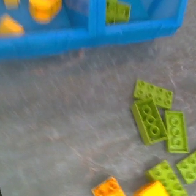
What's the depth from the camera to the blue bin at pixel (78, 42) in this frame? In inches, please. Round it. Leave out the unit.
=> 14
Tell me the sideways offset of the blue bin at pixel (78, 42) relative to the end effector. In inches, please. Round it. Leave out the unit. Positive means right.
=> -2
